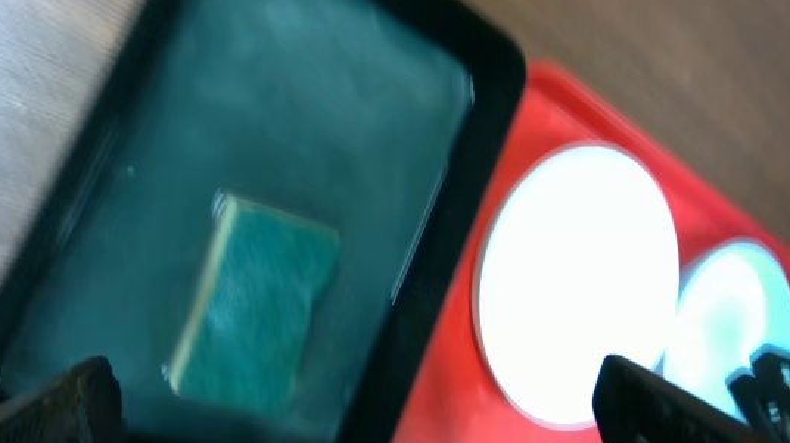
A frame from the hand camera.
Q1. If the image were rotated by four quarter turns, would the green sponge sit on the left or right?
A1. left

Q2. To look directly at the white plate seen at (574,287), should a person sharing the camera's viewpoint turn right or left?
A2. right

